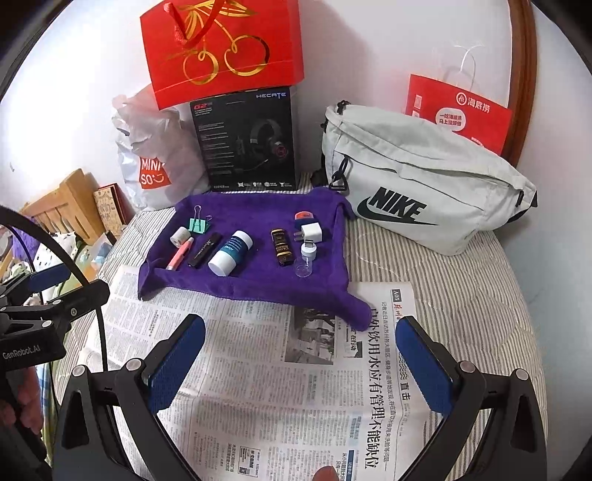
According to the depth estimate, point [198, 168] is 46.6 centimeters from the camera.
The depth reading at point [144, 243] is 41.5 centimeters.
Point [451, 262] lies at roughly 34.4 centimeters from the camera.
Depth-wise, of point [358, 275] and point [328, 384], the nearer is point [328, 384].
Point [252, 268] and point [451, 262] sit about 34.7 centimeters from each other.
